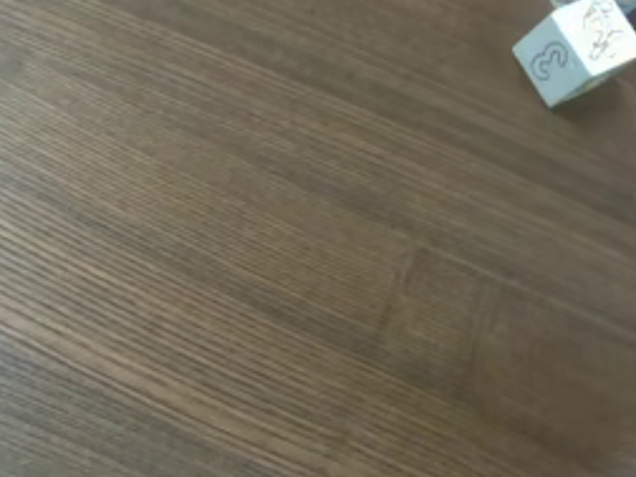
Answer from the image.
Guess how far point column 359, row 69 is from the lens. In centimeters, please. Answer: Point column 359, row 69 lies at roughly 34.2 centimeters from the camera.
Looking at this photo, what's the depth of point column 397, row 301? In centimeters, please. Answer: In this image, the depth of point column 397, row 301 is roughly 31.6 centimeters.
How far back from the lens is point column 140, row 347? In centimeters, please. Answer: The estimated depth of point column 140, row 347 from the camera is 27.7 centimeters.
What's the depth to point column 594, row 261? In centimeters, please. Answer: Point column 594, row 261 is at a depth of 35.1 centimeters.
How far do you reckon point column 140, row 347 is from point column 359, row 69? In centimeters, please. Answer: The vector from point column 140, row 347 to point column 359, row 69 has a length of 14.6 centimeters.
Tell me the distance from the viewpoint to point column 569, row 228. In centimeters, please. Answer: Point column 569, row 228 is at a depth of 35.1 centimeters.
